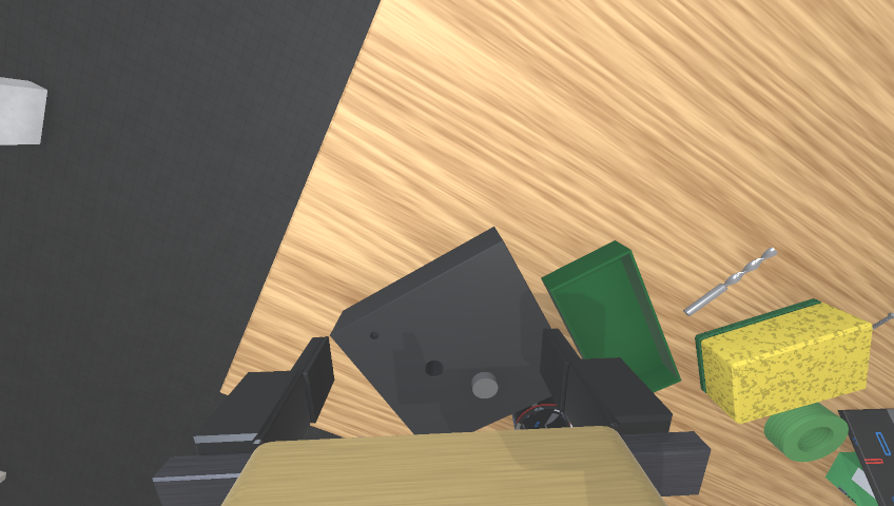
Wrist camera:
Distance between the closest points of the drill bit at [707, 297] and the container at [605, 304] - 2.8 centimeters
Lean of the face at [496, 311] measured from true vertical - 90°
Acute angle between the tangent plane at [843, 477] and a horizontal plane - 90°
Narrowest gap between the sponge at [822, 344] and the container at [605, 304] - 2.8 centimeters
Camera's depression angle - 70°
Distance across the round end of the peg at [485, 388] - 1.9 centimeters
